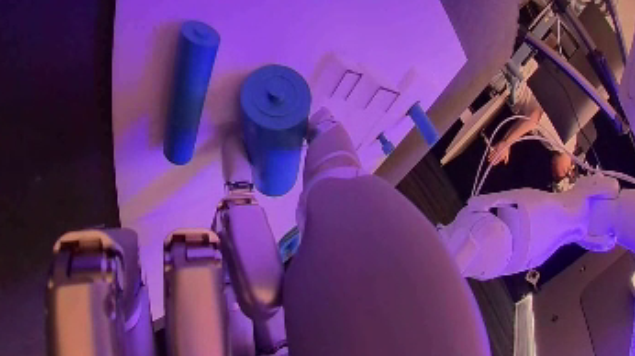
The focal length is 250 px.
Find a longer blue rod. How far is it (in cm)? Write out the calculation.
Location: (189, 90)
Edge pixels: (177, 164), (201, 23)
Apparent size = √((201 - 177)² + (164 - 23)²) = 143 px
Actual size ≈ 4.8 cm
Distance from the camera = focal length · actual size / apparent size = 250 · 4.8 / 143 = 8.4 cm
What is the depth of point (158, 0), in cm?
6.3
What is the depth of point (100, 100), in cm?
7.5
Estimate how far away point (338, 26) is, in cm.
11.7
